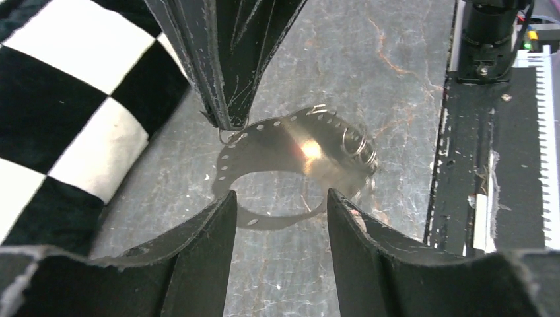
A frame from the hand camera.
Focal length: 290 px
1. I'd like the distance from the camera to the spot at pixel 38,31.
It's 44.7 cm away.
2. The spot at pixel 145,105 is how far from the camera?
Approximately 53.3 cm.
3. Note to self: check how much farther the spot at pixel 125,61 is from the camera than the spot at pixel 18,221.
Roughly 11.0 cm farther from the camera.
